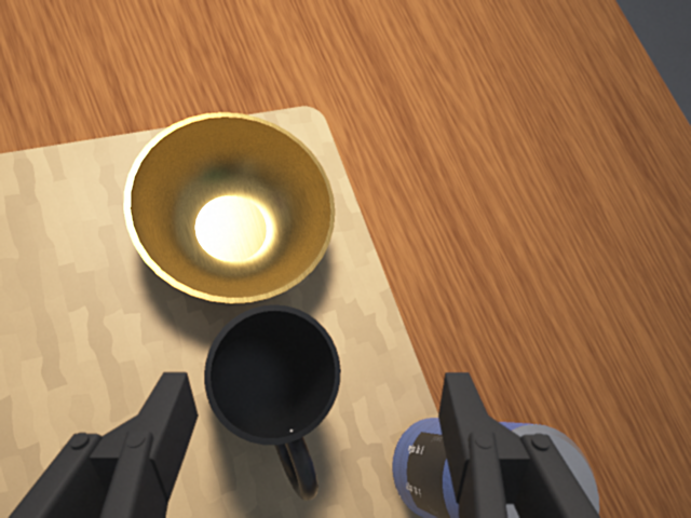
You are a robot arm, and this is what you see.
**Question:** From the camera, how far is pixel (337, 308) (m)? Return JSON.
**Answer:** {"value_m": 0.346}

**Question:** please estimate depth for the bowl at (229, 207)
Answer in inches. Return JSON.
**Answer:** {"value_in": 13.4}

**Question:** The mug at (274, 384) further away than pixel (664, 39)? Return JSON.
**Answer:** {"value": false}

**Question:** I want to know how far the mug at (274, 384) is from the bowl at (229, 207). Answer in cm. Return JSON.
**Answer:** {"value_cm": 13.1}

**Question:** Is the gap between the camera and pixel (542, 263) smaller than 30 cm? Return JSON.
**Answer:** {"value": false}

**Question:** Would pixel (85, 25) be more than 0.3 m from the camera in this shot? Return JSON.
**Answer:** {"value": true}

